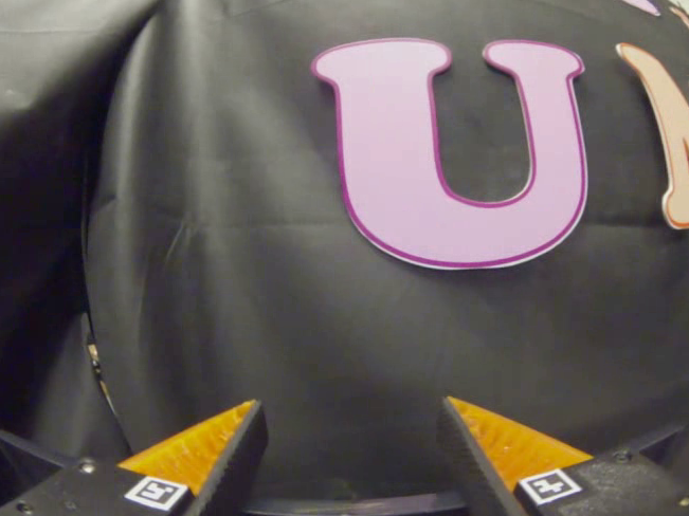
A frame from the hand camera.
Find out if the spot at pixel 258,296 is farther than 650 millimeters from the camera
Answer yes or no.

no

How much distance separates the camera from the black cloth wall seen at 267,296?

Somewhere near 315 millimeters.

Tell me if the spot at pixel 492,293 is nearer to the camera than 200 millimeters. Answer yes or no.

no

Give me the depth of the spot at pixel 507,235.

The depth is 295 millimeters.

the depth at the spot at pixel 305,493?

Maybe 301 millimeters.

